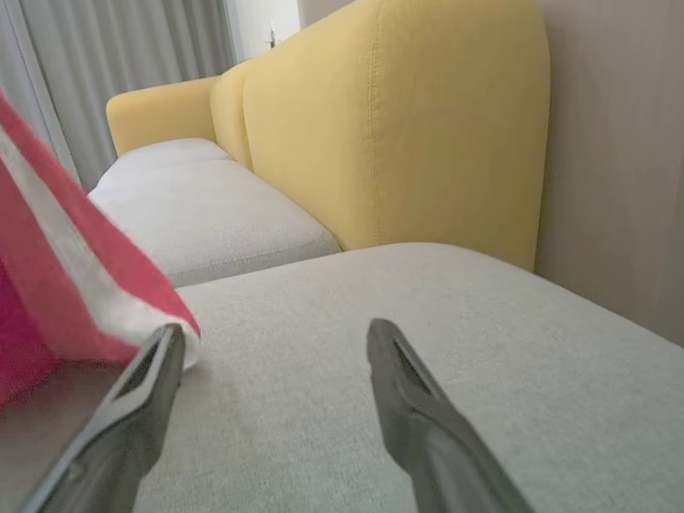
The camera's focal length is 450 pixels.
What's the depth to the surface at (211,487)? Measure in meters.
0.23

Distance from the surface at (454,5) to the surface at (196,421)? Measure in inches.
25

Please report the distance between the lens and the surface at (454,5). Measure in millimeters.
660

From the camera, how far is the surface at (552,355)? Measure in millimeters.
332

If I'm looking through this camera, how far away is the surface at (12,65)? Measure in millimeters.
2965

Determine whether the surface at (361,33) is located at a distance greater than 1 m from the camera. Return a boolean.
False

